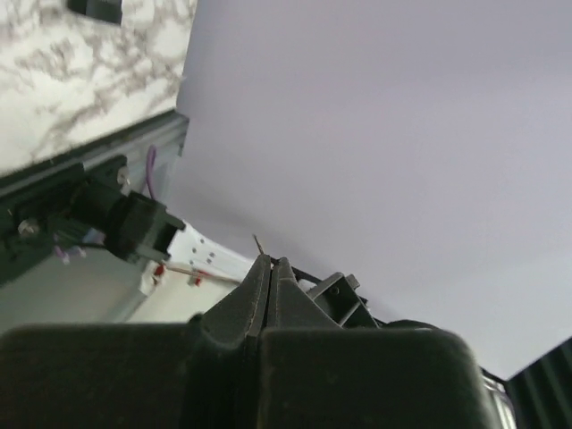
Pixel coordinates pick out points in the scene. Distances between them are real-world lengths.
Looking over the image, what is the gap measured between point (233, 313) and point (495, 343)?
36.00 inches

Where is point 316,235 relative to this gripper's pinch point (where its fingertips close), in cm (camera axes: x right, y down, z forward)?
(7.0, 1.9, 63.7)

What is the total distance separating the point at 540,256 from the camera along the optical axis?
674 millimetres

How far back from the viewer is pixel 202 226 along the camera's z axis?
2.802ft

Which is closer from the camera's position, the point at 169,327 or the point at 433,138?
the point at 169,327

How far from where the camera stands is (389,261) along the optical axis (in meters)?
0.771

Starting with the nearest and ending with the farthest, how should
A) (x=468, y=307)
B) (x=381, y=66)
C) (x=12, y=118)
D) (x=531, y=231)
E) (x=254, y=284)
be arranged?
(x=254, y=284) < (x=12, y=118) < (x=381, y=66) < (x=531, y=231) < (x=468, y=307)

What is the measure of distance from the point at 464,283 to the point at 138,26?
756 mm

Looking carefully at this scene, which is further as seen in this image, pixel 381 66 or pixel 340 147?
pixel 340 147

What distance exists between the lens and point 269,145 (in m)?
0.711

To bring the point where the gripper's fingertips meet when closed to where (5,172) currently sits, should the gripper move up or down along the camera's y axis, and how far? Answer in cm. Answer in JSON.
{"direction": "up", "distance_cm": 6.7}

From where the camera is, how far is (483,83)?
0.560 metres

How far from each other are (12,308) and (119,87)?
1.097ft

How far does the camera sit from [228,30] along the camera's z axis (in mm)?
624

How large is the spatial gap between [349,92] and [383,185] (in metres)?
0.190

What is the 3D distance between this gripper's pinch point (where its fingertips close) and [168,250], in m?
0.362

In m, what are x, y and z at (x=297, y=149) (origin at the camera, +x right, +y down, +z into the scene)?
(0.017, -0.138, 0.700)

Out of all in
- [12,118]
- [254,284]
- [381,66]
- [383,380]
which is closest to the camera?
[383,380]

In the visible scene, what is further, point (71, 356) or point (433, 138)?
point (433, 138)

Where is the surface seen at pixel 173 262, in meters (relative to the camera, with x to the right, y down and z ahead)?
(-0.159, 0.060, 0.483)

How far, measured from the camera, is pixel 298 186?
738 mm

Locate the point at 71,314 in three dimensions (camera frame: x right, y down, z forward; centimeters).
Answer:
(-39.8, 17.5, 63.8)

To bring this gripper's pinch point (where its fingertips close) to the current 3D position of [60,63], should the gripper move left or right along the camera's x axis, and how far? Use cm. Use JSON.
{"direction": "left", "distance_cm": 23.5}

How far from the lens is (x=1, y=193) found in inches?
14.55

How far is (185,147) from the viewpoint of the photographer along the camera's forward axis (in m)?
0.764

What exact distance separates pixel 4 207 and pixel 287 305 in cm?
42.8

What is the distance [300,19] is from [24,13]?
41.2cm
